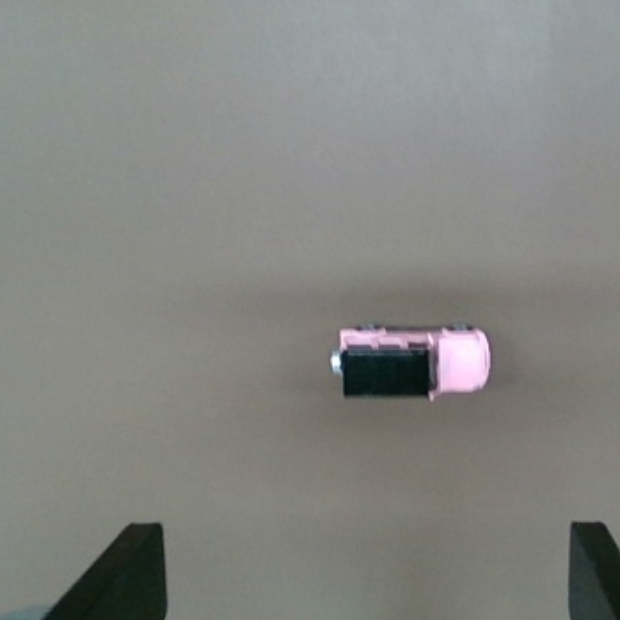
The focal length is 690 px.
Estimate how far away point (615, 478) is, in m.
0.622
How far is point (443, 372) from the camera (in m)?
0.574
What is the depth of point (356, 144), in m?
0.570
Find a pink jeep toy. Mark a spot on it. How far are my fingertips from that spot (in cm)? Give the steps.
Where the fingertips would meet: pixel (369, 538), depth ≈ 16.4 cm
Pink jeep toy: pixel (381, 359), depth ≈ 55.7 cm
Ahead = object depth - fingertip depth = 55.7 - 16.4 = 39.3 cm
Right of the fingertips ≈ -1.5 cm
Down from the fingertips ≈ 0.4 cm
Distance = √(ahead² + right² + down²) = √(39.3² + (-1.5)² + 0.4²) = 39.3 cm
